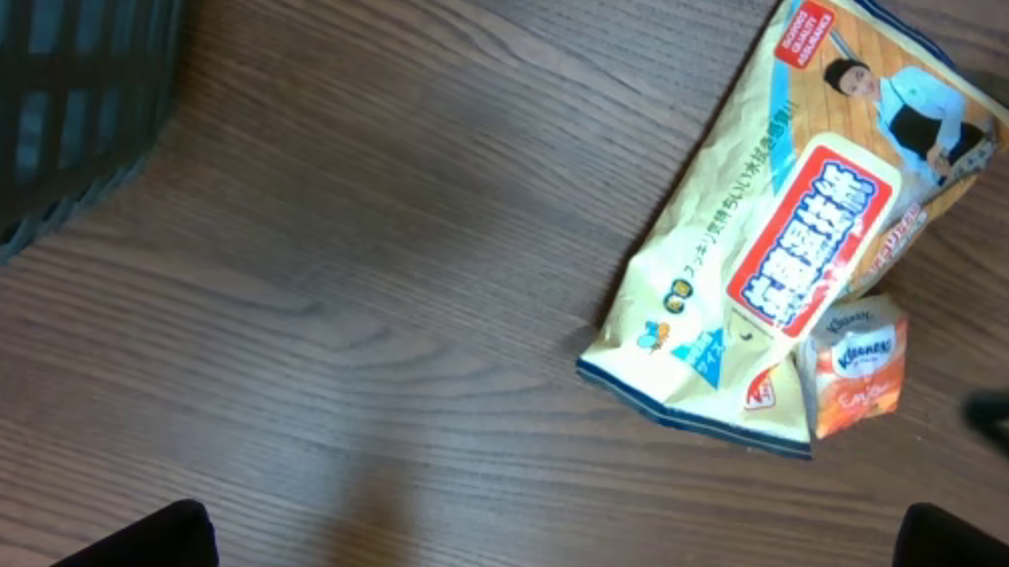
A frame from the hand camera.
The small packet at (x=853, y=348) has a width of 2.1 inches.
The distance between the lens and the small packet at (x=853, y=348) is 13.4 inches.
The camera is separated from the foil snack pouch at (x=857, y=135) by 12.7 inches.
